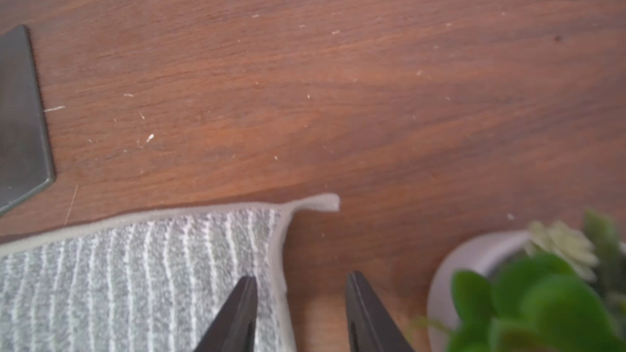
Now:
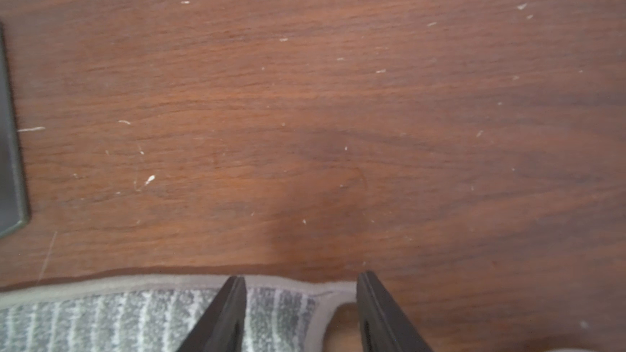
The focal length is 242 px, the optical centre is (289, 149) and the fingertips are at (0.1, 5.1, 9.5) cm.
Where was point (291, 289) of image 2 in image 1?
[262, 208]
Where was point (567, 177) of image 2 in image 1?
[494, 99]
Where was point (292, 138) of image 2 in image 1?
[264, 93]
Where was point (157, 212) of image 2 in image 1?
[157, 162]
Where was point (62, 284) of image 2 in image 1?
[84, 224]
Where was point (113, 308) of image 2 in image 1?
[124, 235]
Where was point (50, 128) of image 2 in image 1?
[69, 106]
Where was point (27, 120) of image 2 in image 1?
[50, 102]
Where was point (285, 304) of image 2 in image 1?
[257, 218]
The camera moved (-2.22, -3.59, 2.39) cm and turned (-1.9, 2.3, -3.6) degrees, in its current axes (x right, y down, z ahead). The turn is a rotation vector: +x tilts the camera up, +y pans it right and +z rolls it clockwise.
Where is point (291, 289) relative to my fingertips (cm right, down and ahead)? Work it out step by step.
Match in image 1: (262, 208)
Lens distortion: small
With the camera's turn undone = (262, 208) rotated by (1.9, -2.3, 3.6) degrees = (249, 198)
Shift in y = 198 - 289 = -91 px
Pixels from centre = 198 - 149 = 49 px
Depth = (focal length · move down - pixels from centre · move ahead) / shift = (242 · (-3.59) - 49 · 2.39) / (-91) = (-868.78 - 117.11) / (-91) = -985.89 / (-91) = 10.8 cm
Right of the camera ≈ 0.1 cm
Down from the camera ≈ 5.9 cm
From the fingertips = (right, down, depth) - fingertips = (0.1, 5.9, 10.8) - (0.1, 5.1, 9.5) = (0.0, 0.8, 1.3) cm
Between the fingers? maybe
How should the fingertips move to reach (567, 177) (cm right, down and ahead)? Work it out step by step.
Match in image 1: (494, 99)
Lens distortion: small
With the camera's turn undone = (494, 99) rotated by (1.9, -2.3, 3.6) degrees = (482, 105)
Shift in x = 482 - 567 = -85 px
Pixels from centre = 482 - 289 = 193 px
Depth = (focal length · move right - pixels from centre · move ahead) / shift = (242 · (-2.22) - 193 · 2.39) / (-85) = (-537.24 - 461.27) / (-85) = -998.51 / (-85) = 11.7 cm
Right of the camera ≈ 13.5 cm
Down from the camera ≈ 1.2 cm
From the fingertips = (right, down, depth) - fingertips = (13.5, 1.2, 11.7) - (0.1, 5.1, 9.5) = (13.4, -3.9, 2.2) cm
Between the fingers? no
